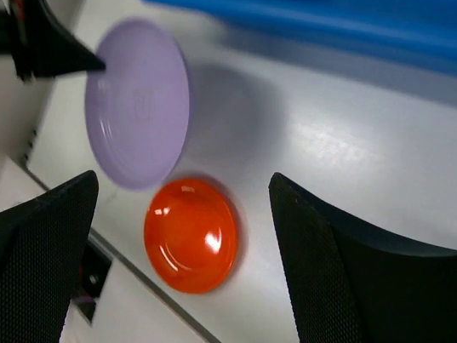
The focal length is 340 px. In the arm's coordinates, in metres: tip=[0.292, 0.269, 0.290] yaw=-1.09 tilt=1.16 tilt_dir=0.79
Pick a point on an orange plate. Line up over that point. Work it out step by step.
Orange plate: pixel (190, 234)
Going straight down, the gripper lands at: (332, 192)
Offset right in the image ≈ -0.187 m
Offset up in the image ≈ -0.055 m
Image right, in the arm's axes = (cos(yaw), sin(yaw)) = (cos(-1.09), sin(-1.09)) = (0.462, -0.887)
Image up, in the arm's axes = (-sin(yaw), cos(yaw)) = (0.887, 0.462)
Move = offset right × image right + offset up × image up = -0.187 × (0.462, -0.887) + (-0.055) × (0.887, 0.462) = (-0.135, 0.140) m
Target = tip + move = (0.292, 0.269) + (-0.135, 0.140) = (0.157, 0.409) m
Distance to move = √((-0.135)² + 0.140²) = 0.194 m
Already lined up (within 0.02 m)? 0.194 ≥ 0.02, so no
